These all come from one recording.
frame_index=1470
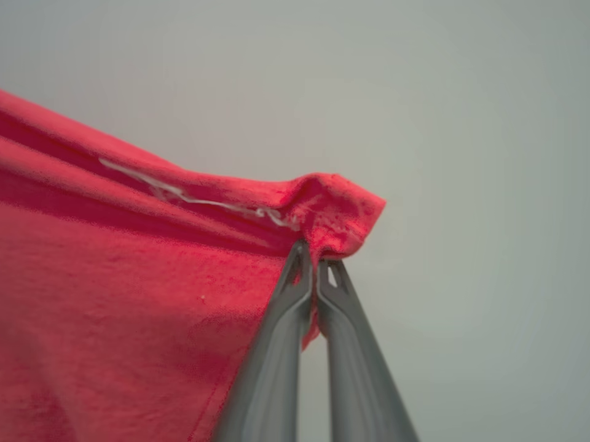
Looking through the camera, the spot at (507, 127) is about nine inches away.
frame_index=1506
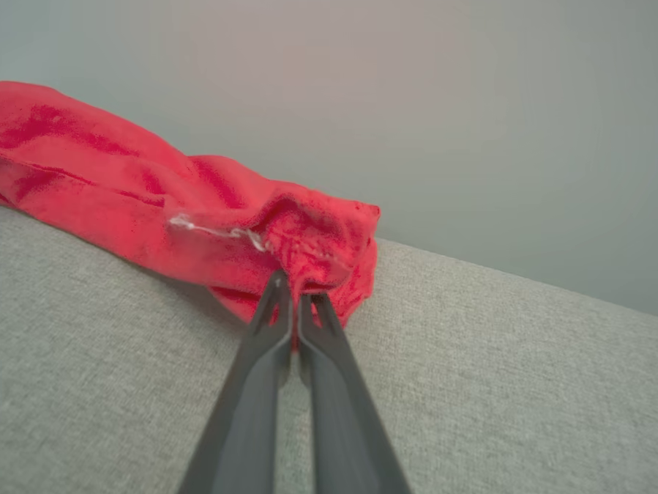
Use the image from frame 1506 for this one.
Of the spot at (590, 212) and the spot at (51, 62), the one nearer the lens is the spot at (590, 212).
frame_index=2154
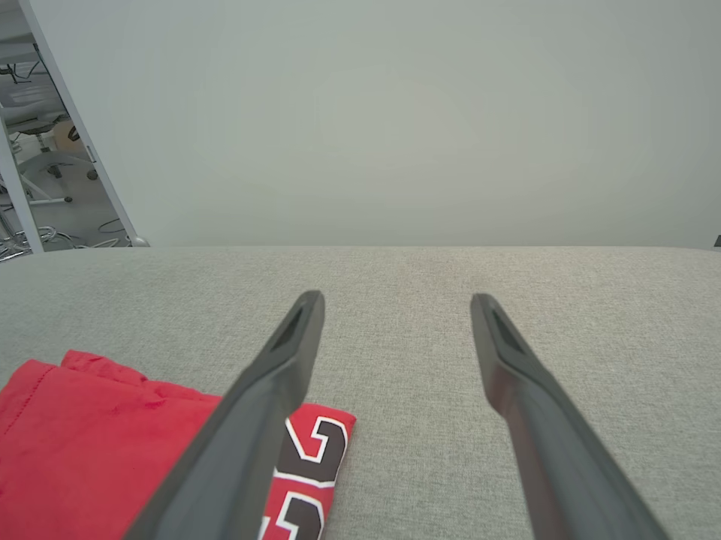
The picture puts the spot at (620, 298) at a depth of thirteen inches.
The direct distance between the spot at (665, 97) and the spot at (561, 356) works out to seventeen inches.
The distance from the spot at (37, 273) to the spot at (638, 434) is twenty-seven inches.
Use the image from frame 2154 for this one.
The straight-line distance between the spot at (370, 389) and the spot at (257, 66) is twenty-two inches.
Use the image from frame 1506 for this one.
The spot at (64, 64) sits seventeen inches from the camera.
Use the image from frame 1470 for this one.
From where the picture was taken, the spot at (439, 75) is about nine inches away.
